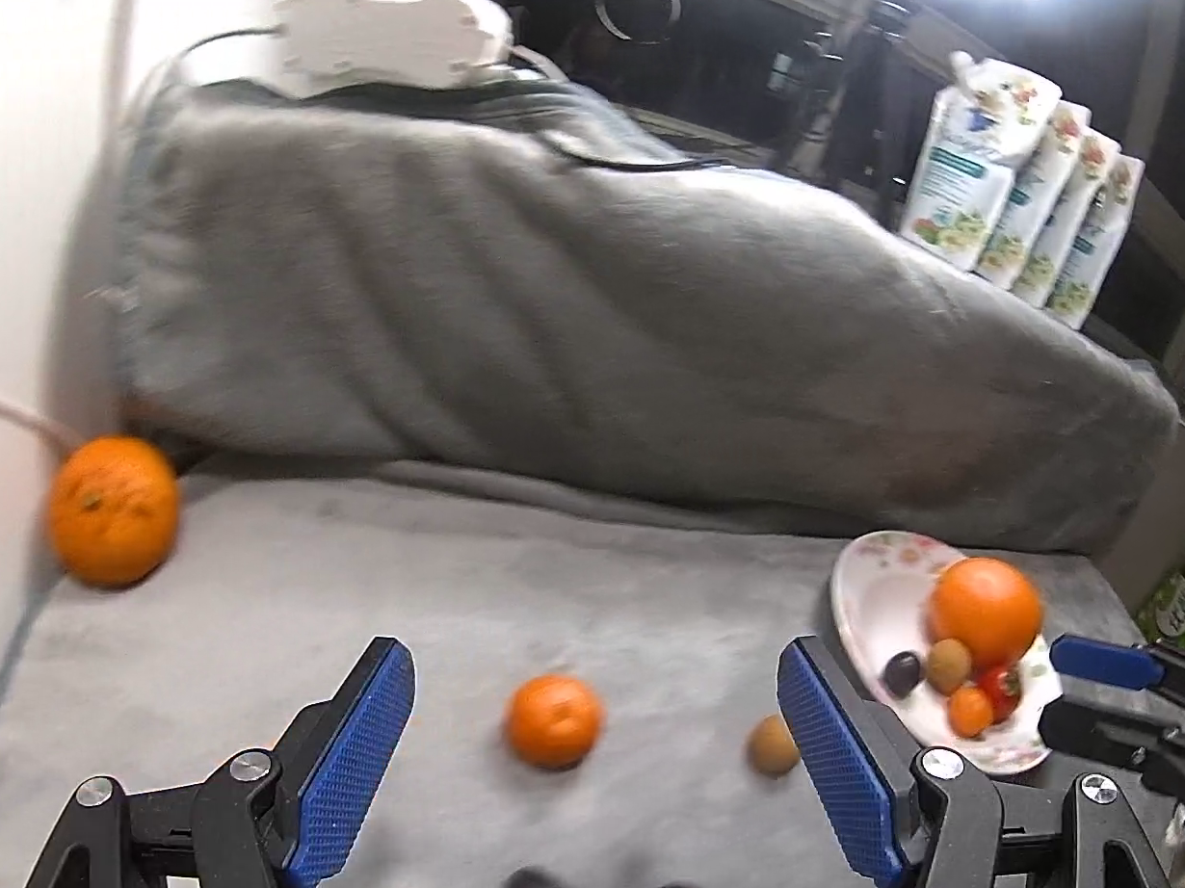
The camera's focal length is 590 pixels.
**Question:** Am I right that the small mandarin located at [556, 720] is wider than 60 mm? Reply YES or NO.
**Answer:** NO

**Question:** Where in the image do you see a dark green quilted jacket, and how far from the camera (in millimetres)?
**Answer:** No dark green quilted jacket visible

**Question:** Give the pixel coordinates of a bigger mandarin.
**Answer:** [115, 509]

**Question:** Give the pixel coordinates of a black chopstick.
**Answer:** Black chopstick not visible

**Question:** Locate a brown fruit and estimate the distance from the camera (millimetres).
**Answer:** [773, 744], 230 mm

